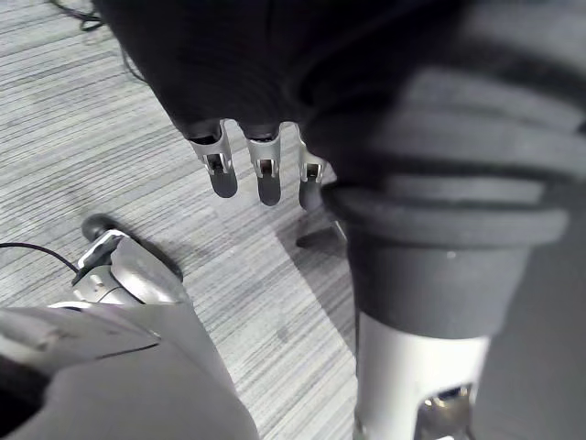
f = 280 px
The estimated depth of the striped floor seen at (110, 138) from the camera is 52.8 cm.
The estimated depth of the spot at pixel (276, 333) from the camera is 62.4 cm.
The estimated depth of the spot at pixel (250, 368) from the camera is 59.5 cm.
